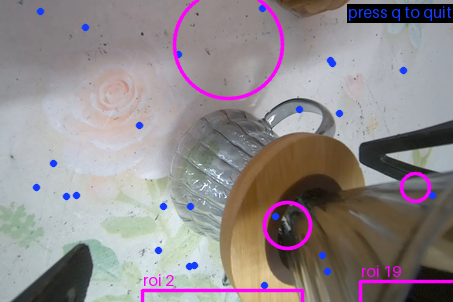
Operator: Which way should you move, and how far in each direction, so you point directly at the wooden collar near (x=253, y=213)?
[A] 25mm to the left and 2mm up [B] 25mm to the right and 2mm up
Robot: B
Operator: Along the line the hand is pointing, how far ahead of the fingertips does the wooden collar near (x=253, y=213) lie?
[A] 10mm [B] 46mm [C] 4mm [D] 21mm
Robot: D
